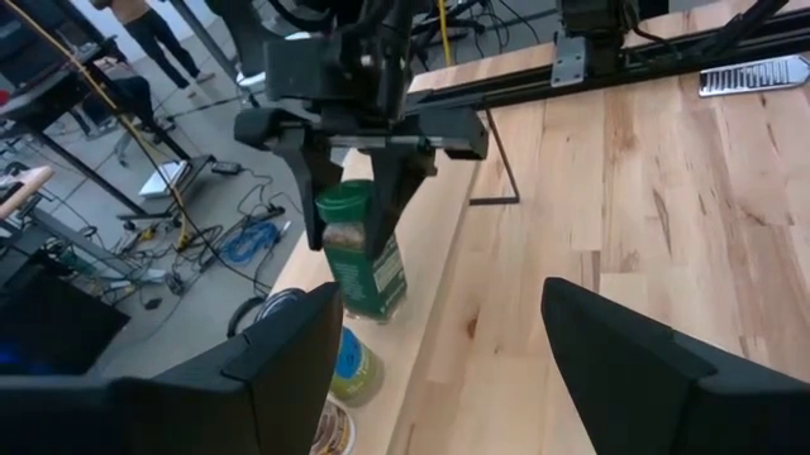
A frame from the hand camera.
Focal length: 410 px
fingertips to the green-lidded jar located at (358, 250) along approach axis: 166 mm
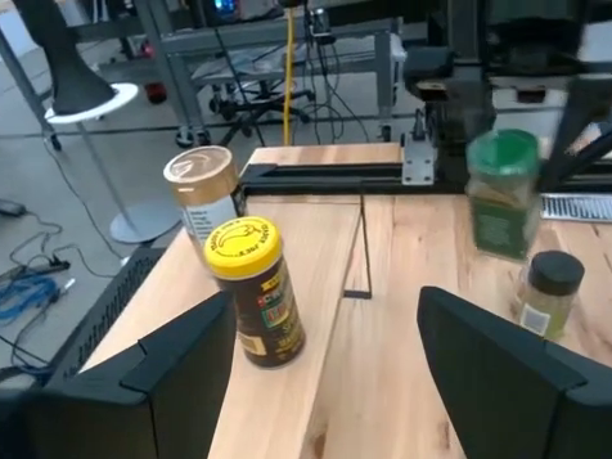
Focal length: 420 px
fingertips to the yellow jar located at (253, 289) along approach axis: 135 mm
